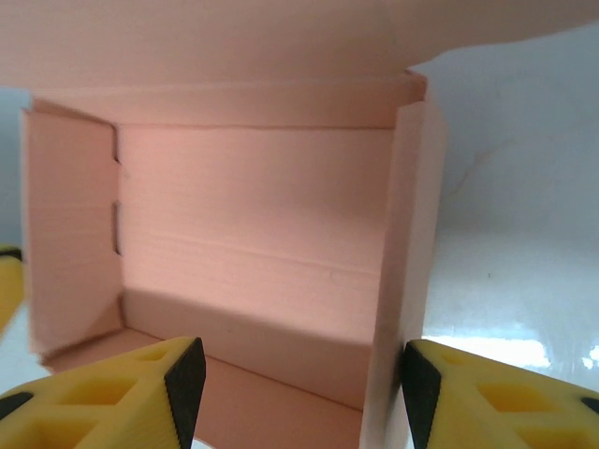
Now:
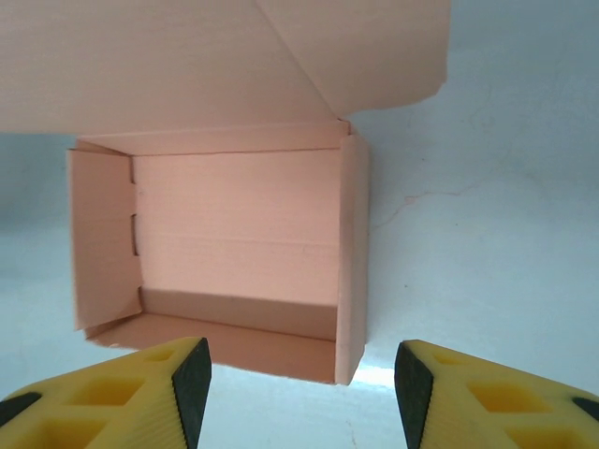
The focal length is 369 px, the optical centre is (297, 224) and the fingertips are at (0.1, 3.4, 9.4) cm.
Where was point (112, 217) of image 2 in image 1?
[86, 205]
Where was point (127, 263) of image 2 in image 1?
[104, 264]
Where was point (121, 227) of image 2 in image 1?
[98, 218]
